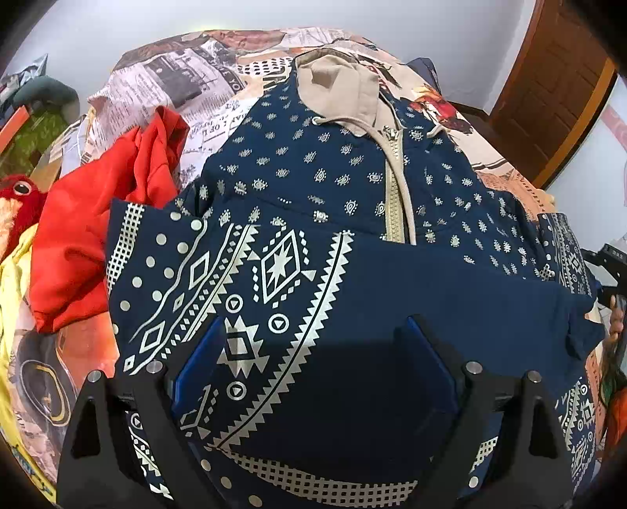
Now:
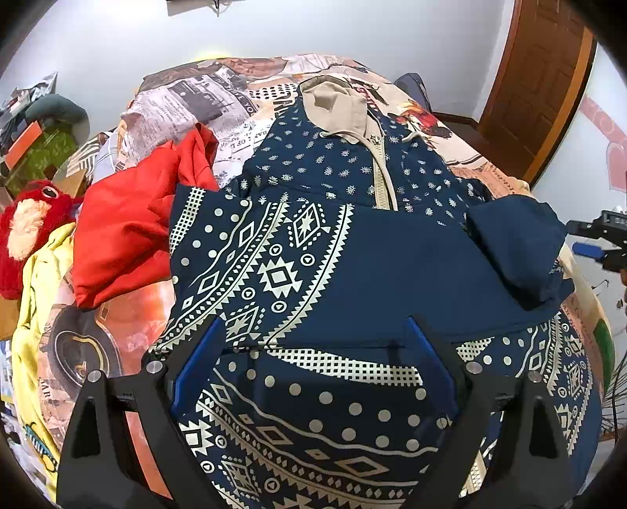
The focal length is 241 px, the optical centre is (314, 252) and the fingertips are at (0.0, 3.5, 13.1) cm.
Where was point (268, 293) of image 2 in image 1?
[223, 368]
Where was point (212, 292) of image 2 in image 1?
[157, 352]
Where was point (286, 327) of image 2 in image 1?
[244, 427]
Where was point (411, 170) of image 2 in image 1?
[434, 177]
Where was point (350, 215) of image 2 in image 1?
[347, 252]
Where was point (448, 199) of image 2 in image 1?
[478, 222]
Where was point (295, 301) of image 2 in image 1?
[258, 386]
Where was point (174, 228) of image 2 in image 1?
[110, 260]
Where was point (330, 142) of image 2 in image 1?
[326, 132]
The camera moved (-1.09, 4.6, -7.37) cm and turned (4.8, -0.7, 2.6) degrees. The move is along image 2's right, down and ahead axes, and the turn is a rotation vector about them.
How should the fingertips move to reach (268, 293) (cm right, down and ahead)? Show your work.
Match in image 1: (223, 368)
Lens distortion: too large to triangulate
Depth ~ 18.9 cm
Right of the camera = (x - centre x) * depth / focal length = (268 - 314) * 18.9 / 241 = -3.6 cm
Down from the camera = (y - centre y) * depth / focal length = (293 - 252) * 18.9 / 241 = 3.2 cm
Offset = (right, down, depth) - fingertips = (-3.6, 3.2, 18.9) - (0.0, 3.5, 13.1) = (-3.6, -0.3, 5.8) cm
Between the fingers? no
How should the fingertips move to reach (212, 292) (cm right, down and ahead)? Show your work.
Match in image 1: (157, 352)
Lens distortion: too large to triangulate
Depth ~ 19.2 cm
Right of the camera ~ -8.7 cm
Down from the camera ~ 3.4 cm
Offset = (right, down, depth) - fingertips = (-8.7, 3.4, 19.2) - (0.0, 3.5, 13.1) = (-8.7, -0.1, 6.1) cm
Between the fingers? no
